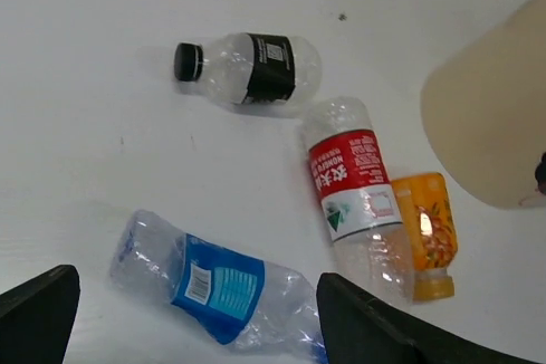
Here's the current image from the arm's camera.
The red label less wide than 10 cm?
Yep.
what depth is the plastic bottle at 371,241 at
Around 37.3 cm.
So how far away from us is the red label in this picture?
Around 38.2 cm.
